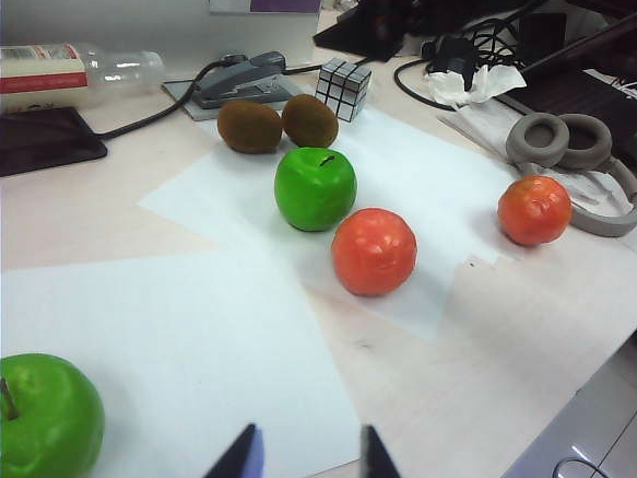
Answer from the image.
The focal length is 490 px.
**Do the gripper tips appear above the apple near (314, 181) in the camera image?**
No.

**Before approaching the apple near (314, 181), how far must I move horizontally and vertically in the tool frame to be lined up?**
Left 3.5 centimetres, then down 9.6 centimetres.

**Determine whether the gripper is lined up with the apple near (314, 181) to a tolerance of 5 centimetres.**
No.

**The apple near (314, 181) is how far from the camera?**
45.0 centimetres.

